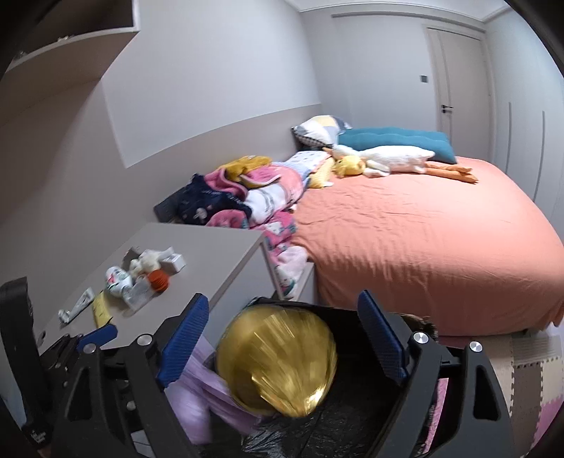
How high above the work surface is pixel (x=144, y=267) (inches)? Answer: 1.4 inches
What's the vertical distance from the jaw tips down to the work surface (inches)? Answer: 5.8 inches
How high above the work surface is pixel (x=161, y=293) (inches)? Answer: 0.0 inches
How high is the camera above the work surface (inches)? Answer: 9.9 inches
